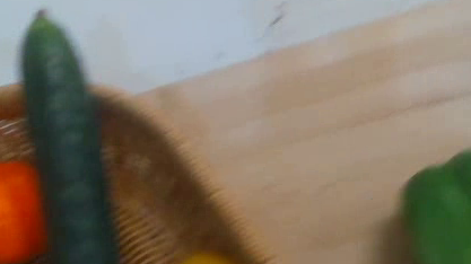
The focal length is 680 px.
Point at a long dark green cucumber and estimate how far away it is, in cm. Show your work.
Pixel: (60, 100)
Endpoints: (43, 195), (107, 186)
Apparent size = sqrt((107 - 43)^2 + (195 - 186)^2) = 65 px
Real size: about 3.3 cm
Depth = focal length * real size / apparent size = 680 * 3.3 / 65 = 34.5 cm
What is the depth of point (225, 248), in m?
0.348
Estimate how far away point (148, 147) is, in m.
0.387
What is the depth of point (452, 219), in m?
0.307
